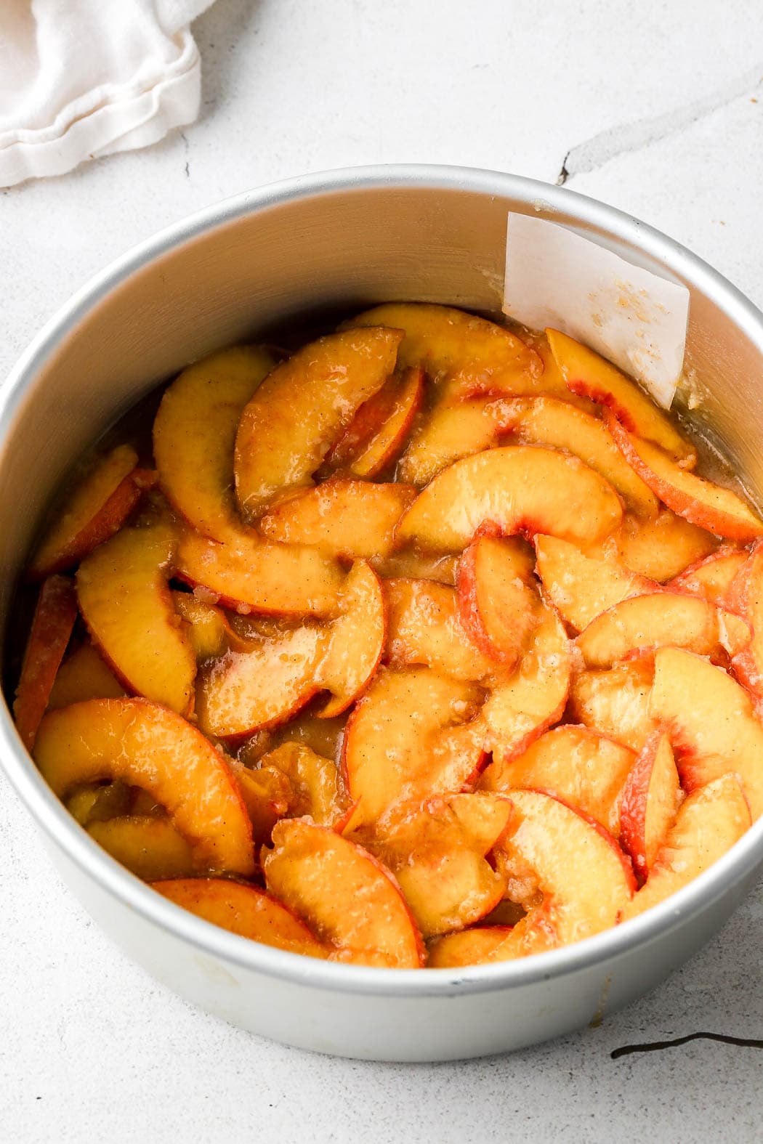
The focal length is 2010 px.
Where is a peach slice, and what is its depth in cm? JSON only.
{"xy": [513, 500], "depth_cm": 56.7}
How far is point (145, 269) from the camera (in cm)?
55.6
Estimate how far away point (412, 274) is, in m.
0.599
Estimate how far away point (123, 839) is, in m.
0.525
